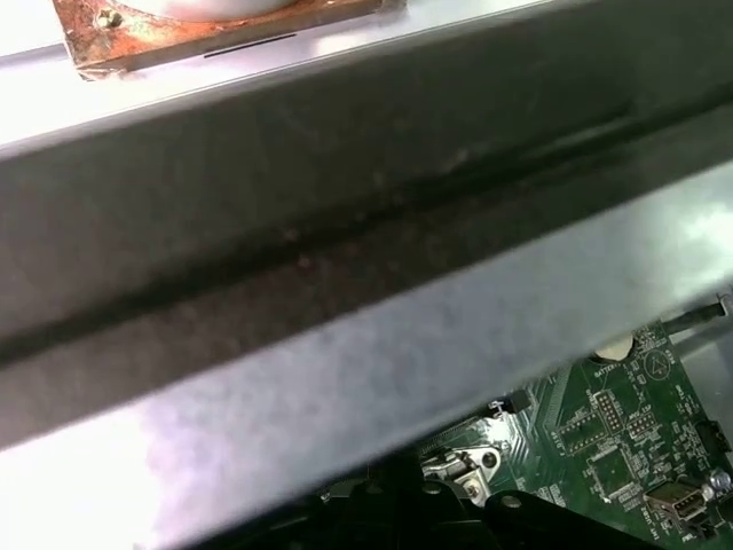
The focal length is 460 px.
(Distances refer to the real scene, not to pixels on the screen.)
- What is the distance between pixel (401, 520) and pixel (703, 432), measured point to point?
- About 15.9 cm.
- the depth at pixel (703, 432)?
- About 18.5 cm.
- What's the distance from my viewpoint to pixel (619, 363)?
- About 18.6 cm.
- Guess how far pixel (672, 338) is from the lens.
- About 21.2 cm.
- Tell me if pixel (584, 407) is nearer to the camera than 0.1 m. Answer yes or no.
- No.
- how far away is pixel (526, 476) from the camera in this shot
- About 17.1 cm.
